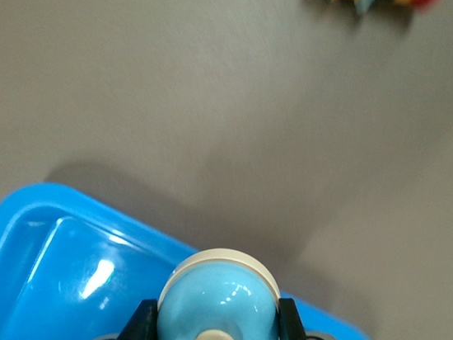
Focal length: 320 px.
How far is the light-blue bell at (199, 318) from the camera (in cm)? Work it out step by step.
Physical size ≈ 5.3 cm
Edge pixels: (157, 317), (278, 321)
Size in pixels = sqrt((278 - 157)^2 + (321 - 317)^2) = 121 px
Depth = focal length * physical size / size in pixels = 320 * 5.3 / 121 = 14.0 cm
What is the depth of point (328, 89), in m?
0.22
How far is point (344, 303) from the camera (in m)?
0.24
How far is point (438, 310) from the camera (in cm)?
24.6
